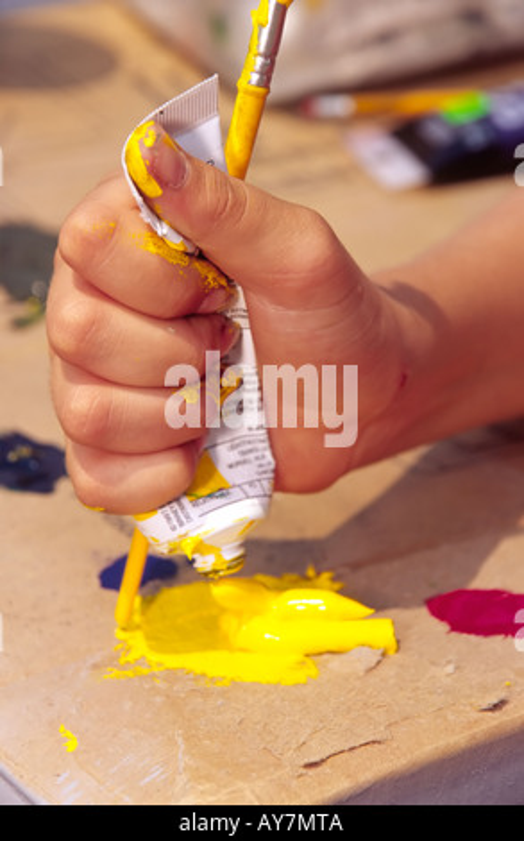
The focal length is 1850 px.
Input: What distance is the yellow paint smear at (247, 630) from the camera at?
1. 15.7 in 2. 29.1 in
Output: 1.
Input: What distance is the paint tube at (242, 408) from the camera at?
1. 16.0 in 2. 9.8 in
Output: 1.
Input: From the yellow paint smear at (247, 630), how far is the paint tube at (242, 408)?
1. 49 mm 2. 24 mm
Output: 1.
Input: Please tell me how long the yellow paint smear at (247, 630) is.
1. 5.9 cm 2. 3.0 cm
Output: 1.
